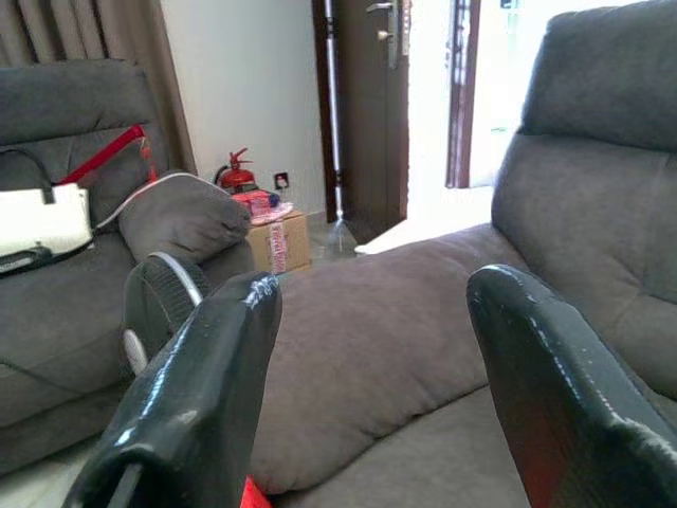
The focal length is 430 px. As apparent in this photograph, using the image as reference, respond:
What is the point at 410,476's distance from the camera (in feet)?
1.581

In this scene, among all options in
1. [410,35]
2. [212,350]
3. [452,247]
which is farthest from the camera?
[410,35]

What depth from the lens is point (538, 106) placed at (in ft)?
2.542

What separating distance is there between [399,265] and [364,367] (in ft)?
0.676

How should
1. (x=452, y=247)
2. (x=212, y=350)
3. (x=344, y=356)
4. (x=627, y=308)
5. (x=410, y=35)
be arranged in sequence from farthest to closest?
(x=410, y=35) → (x=452, y=247) → (x=627, y=308) → (x=344, y=356) → (x=212, y=350)

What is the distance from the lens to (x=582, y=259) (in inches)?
26.22

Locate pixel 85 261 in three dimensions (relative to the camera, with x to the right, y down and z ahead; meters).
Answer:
(-0.623, 0.034, 1.050)

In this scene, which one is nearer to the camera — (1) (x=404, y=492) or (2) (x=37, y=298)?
(1) (x=404, y=492)

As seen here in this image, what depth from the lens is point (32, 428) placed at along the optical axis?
0.922 m

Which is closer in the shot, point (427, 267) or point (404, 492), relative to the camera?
point (404, 492)

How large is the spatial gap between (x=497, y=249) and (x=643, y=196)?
23.2 centimetres

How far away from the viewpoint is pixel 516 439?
8.0cm

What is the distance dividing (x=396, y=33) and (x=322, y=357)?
3.670 ft

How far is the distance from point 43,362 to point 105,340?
0.114 meters

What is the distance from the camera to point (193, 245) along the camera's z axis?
957mm

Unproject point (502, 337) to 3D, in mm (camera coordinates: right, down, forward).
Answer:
(33, 18, 85)

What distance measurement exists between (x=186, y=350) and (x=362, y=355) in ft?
1.641

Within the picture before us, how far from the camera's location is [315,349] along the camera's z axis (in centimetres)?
53.3

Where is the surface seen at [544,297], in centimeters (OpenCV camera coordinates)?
(3.8, 0.9, 7.8)

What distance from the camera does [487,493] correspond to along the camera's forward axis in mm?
452

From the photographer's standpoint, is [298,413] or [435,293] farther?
[435,293]

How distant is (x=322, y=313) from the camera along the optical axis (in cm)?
57.2

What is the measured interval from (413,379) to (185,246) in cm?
61.2
